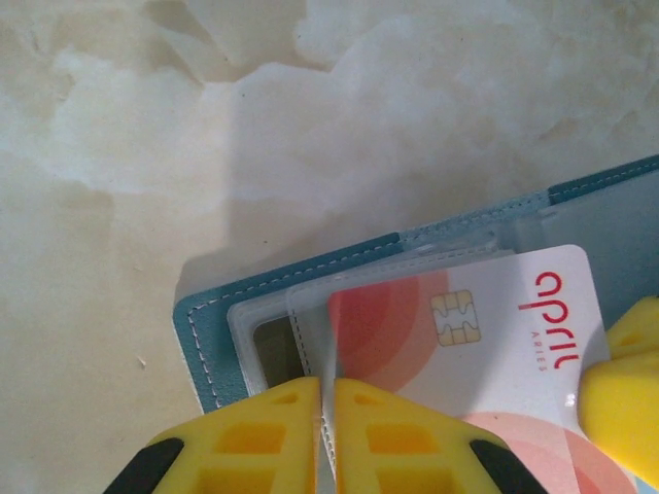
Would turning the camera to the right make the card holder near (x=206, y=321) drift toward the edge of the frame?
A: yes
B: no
A: yes
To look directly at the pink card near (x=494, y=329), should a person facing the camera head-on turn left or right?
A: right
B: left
B: left
